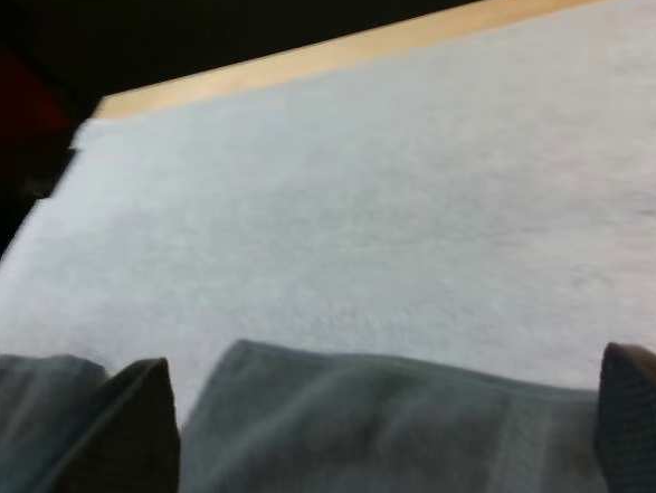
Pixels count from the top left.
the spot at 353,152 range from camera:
0.53 m
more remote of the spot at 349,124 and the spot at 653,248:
The spot at 349,124
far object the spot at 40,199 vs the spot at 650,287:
The spot at 40,199
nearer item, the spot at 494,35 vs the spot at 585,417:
The spot at 585,417
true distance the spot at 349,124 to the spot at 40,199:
0.45 m
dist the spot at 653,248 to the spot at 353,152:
0.24 m
